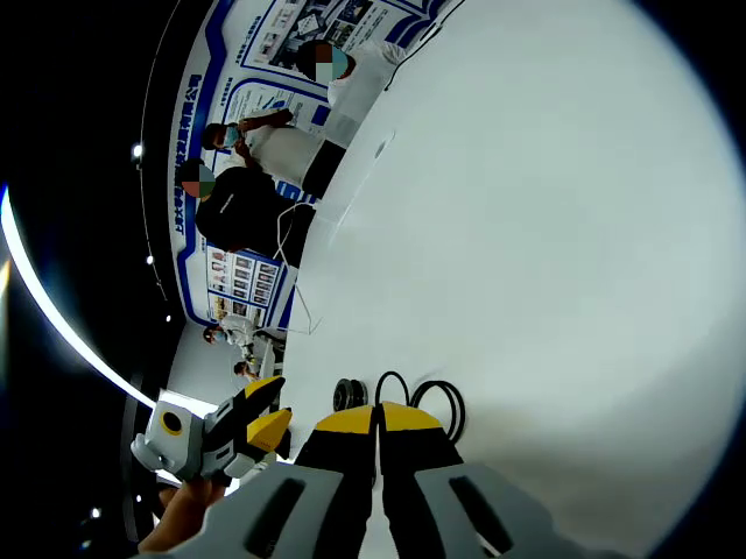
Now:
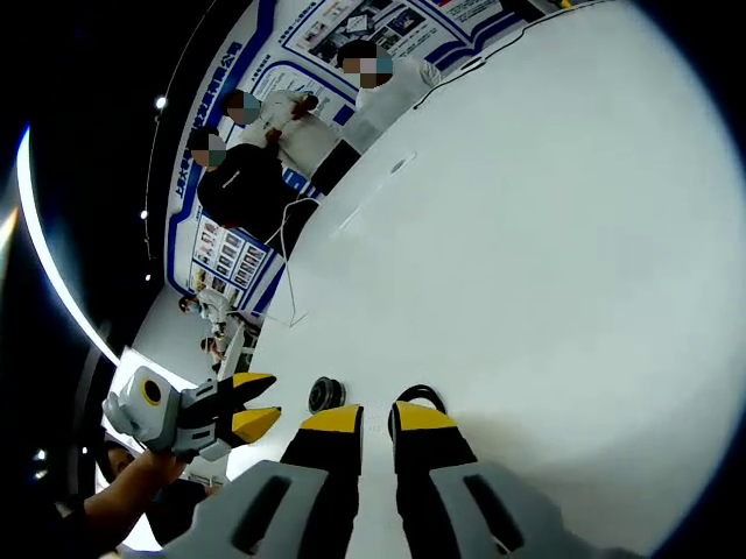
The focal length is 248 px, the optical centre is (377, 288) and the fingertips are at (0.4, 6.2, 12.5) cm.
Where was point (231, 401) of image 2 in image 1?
[246, 413]
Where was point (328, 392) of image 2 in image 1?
[348, 394]
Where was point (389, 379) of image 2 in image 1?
[405, 374]
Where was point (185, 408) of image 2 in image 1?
[209, 432]
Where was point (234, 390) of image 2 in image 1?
[247, 401]
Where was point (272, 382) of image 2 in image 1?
[281, 384]
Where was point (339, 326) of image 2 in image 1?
[351, 324]
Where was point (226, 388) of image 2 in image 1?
[240, 401]
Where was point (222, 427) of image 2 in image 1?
[239, 441]
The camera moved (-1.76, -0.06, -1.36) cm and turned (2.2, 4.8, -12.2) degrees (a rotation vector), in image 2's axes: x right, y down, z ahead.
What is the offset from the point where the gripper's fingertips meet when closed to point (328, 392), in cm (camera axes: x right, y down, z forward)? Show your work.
In image 1: (348, 394)
Lens distortion: small
Corrected for the turn = (348, 394) rotated by (-2.2, -4.8, 12.2) degrees = (302, 396)
Shift in x = 302 - 328 = -26 px
Pixels from centre = 302 - 377 = -75 px
Depth = (focal length * move right - pixels from centre * move ahead) / shift = (248 * (-1.76) - (-75) * (-1.36)) / (-26) = (-436.48 - 102) / (-26) = -538.48 / (-26) = 20.7 cm
Right of the camera: about -4.5 cm
Down from the camera: about 9.4 cm
From the fingertips = (right, down, depth) - fingertips = (-4.5, 9.4, 20.7) - (0.4, 6.2, 12.5) = (-4.9, 3.2, 8.2) cm
Is that point where the fingertips would close? no
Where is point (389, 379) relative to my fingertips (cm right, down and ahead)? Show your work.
In image 1: (405, 374)
Lens distortion: small
Corrected for the turn = (405, 374) rotated by (-2.2, -4.8, 12.2) degrees = (365, 386)
Shift in x = 365 - 389 = -24 px
Pixels from centre = 365 - 377 = -12 px
Depth = (focal length * move right - pixels from centre * move ahead) / shift = (248 * (-1.76) - (-12) * (-1.36)) / (-24) = (-436.48 - 16.32) / (-24) = -452.8 / (-24) = 18.9 cm
Right of the camera: about 1.0 cm
Down from the camera: about 7.2 cm
From the fingertips = (right, down, depth) - fingertips = (1.0, 7.2, 18.9) - (0.4, 6.2, 12.5) = (0.6, 1.0, 6.4) cm
Is that point where the fingertips would close? no
